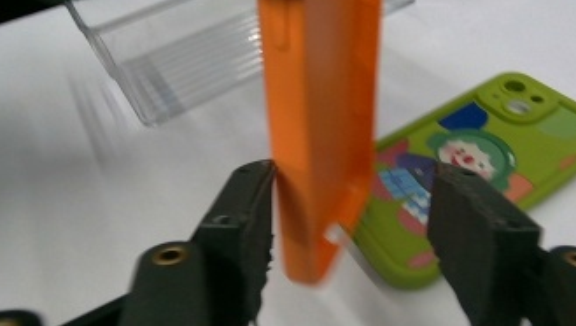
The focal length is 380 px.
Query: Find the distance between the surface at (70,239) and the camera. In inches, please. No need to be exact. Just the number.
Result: 9
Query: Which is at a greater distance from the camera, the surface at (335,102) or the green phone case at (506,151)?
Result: green phone case at (506,151)
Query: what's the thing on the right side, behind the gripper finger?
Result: green phone case with a cartoon design
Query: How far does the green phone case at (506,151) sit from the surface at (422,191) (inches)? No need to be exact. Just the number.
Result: 2
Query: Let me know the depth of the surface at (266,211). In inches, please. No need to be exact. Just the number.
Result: 3
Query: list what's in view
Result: orange object, green phone case, clear plastic tray, black gripper fingers
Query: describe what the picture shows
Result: A black gripper is around an upright orange object above a white surface, with a green cartoon phone case and a clear plastic tray nearby.
